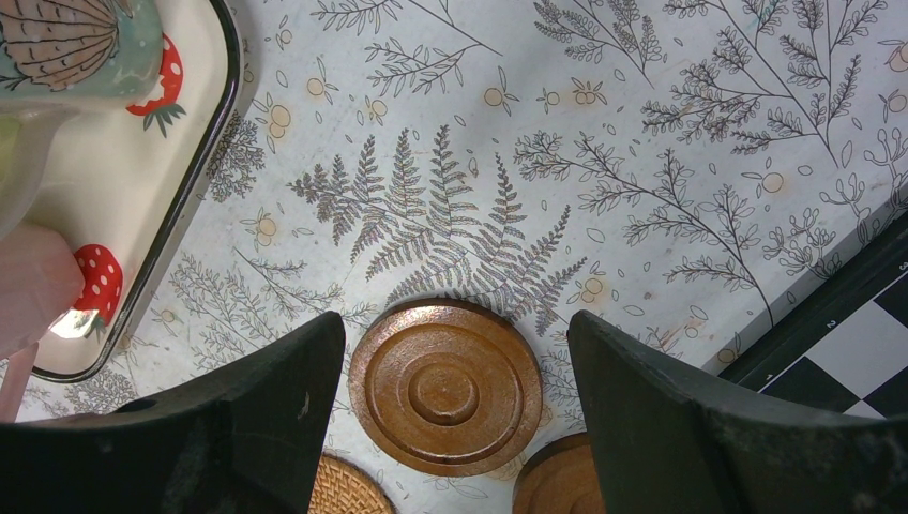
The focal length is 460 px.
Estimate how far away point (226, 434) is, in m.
0.075
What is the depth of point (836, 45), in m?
0.193
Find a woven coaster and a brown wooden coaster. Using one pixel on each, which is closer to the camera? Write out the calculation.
Woven coaster: at (348, 493), depth ≈ 29.7 cm
Brown wooden coaster: at (445, 382), depth ≈ 26.2 cm
Compare the depths: 26.2 < 29.7
Closer to the camera: brown wooden coaster
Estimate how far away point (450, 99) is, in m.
0.221
